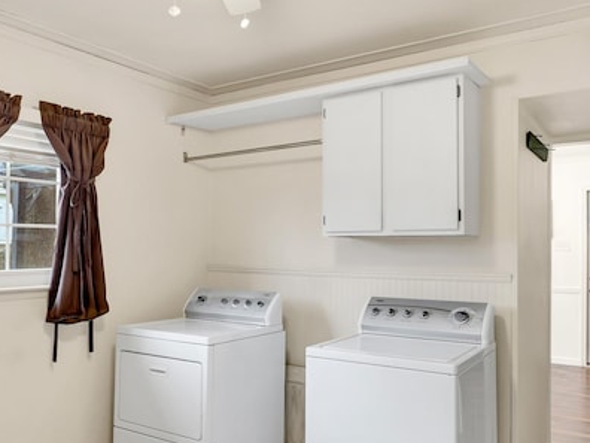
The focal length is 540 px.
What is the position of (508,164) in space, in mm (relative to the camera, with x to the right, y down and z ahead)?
(1034, -271, 2631)

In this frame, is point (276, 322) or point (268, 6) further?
point (276, 322)

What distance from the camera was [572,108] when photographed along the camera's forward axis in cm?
278

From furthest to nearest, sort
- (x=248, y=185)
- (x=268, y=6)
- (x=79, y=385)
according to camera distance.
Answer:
(x=248, y=185) → (x=79, y=385) → (x=268, y=6)

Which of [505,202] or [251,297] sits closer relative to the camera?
[505,202]

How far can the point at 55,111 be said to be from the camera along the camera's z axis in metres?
2.75

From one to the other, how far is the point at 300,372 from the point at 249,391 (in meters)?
0.47

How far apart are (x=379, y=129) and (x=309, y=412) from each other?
1.36 metres

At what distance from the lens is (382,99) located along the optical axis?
2641 mm

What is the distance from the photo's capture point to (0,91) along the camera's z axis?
256 cm

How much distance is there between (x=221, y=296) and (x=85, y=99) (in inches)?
51.7

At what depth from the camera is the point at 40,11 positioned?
2.53 m

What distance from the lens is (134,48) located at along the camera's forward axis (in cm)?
296

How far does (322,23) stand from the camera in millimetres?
2599

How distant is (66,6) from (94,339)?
5.43ft

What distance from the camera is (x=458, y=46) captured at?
2.79 metres

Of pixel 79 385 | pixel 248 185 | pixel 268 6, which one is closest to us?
pixel 268 6

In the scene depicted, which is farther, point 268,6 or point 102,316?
point 102,316

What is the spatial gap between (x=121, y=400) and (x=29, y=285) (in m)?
0.77

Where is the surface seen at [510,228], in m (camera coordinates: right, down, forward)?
(1.04, 0.04, 2.60)

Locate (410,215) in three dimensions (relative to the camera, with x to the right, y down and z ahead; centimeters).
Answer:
(54, -3, 255)

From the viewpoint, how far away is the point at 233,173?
3585mm

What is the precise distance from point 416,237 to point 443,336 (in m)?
0.55
